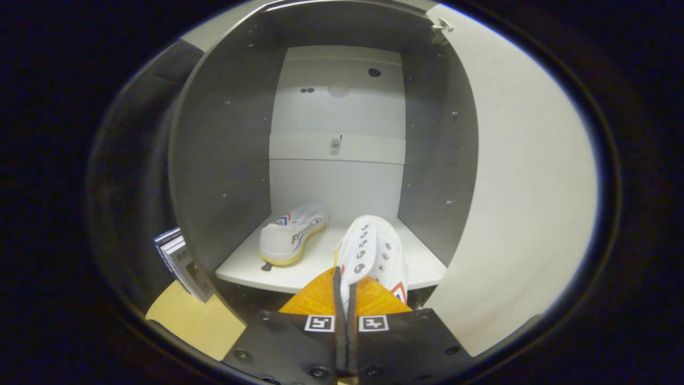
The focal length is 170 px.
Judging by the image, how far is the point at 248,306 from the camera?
0.250m

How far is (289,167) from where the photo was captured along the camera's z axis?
1.339ft

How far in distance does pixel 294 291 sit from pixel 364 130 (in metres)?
0.403

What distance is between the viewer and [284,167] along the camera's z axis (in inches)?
16.02

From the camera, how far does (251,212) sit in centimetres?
32.2

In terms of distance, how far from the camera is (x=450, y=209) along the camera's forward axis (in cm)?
23.8

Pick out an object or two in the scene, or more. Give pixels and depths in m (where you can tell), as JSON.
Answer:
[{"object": "white shoe", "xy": [374, 251]}, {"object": "cabinet shelf", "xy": [251, 267], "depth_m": 0.210}]

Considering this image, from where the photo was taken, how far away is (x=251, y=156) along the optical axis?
305 millimetres

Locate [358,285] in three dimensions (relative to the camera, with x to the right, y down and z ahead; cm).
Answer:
(0.8, 7.1, 11.2)

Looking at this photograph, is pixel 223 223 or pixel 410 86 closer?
pixel 223 223

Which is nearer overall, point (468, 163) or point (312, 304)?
point (312, 304)

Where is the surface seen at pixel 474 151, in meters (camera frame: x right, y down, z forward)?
(0.166, -0.072, 0.176)

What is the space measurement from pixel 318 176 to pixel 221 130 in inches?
10.39

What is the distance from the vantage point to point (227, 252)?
0.221 metres

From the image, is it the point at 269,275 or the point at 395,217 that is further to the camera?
the point at 395,217

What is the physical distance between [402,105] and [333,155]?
0.242 m

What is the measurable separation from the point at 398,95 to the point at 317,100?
215 millimetres

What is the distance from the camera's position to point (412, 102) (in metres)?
0.339
